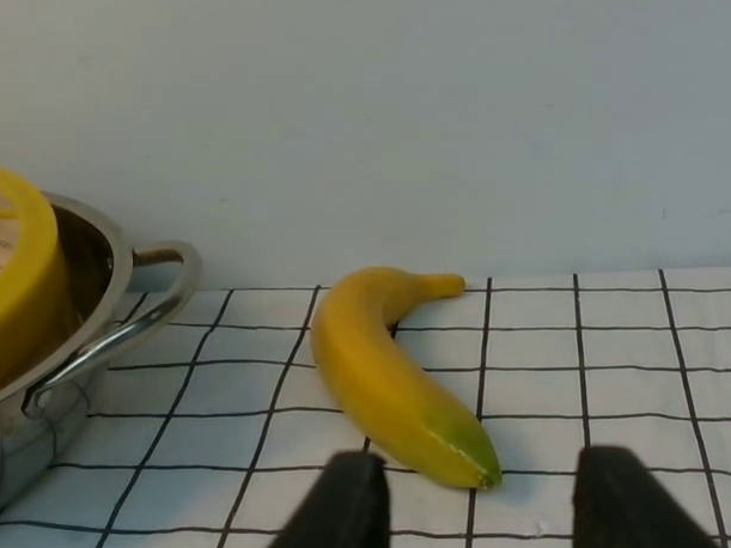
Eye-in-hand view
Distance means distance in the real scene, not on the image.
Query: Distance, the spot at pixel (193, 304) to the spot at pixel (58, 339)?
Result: ~13.1cm
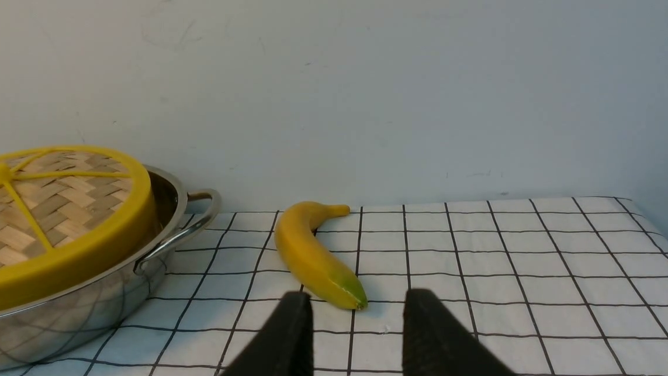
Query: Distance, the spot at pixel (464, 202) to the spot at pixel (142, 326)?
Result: ~35.2cm
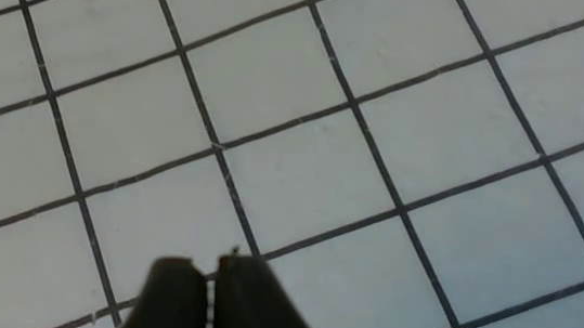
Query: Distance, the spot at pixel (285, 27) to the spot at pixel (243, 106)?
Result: ~3.2cm
